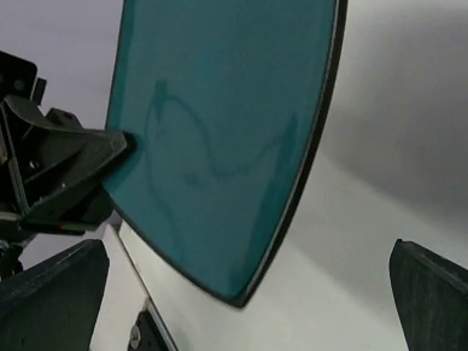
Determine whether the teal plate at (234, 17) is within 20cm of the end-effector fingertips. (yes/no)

Yes

